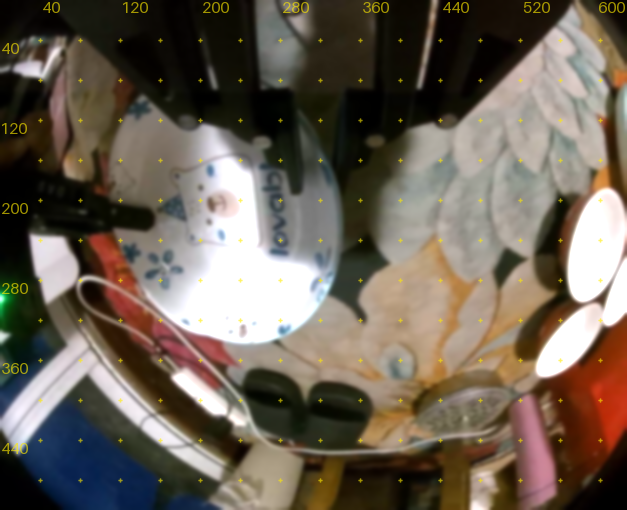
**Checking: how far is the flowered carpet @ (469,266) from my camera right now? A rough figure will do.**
189 mm.

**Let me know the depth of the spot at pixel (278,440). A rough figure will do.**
452 mm.

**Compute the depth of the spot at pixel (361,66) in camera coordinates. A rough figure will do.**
150 mm.

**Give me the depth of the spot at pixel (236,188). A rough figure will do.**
146 mm.

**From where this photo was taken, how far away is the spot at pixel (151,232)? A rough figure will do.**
171 mm.

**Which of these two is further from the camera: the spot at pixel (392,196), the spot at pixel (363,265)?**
The spot at pixel (363,265).

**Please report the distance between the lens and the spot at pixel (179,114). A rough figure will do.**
61 mm.

